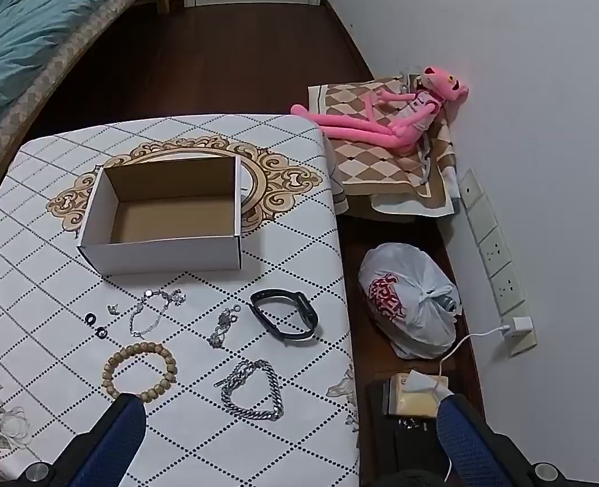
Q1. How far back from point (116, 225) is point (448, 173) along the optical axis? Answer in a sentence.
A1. The distance from the camera to point (448, 173) exceeds that to point (116, 225) by 41.0 cm.

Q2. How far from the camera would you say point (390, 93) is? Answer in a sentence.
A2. From the lens, point (390, 93) is about 97.2 cm away.

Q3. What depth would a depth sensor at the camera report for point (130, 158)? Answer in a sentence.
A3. The camera is separated from point (130, 158) by 49.5 cm.

